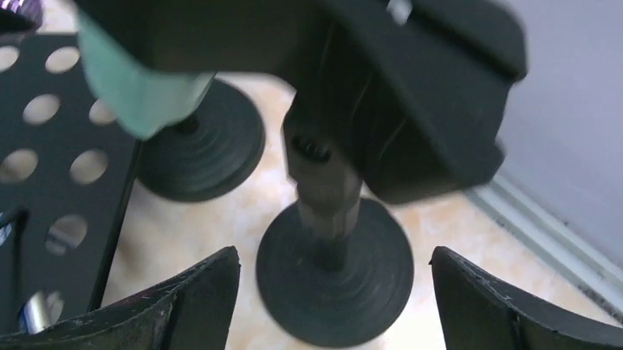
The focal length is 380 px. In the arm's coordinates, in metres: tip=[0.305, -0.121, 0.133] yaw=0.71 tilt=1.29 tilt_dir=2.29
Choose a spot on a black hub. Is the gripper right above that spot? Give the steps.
Black hub: pixel (201, 155)
Spot straight below the gripper: (343, 300)
Gap right in the picture ≈ -0.108 m
Gap up in the picture ≈ 0.109 m
Picture right, in the arm's axes = (cos(yaw), sin(yaw)) = (cos(0.71), sin(0.71)) = (0.758, 0.652)
Picture up, in the arm's axes = (-sin(yaw), cos(yaw)) = (-0.652, 0.758)
Move = gap right × picture right + gap up × picture up = -0.108 × (0.758, 0.652) + 0.109 × (-0.652, 0.758) = (-0.153, 0.012) m
Goal = tip + move = (0.305, -0.121) + (-0.153, 0.012) = (0.152, -0.109) m
Length of the move = √((-0.153)² + 0.012²) = 0.153 m
Lined up (within 0.02 m)? 0.153 ≥ 0.02, so no
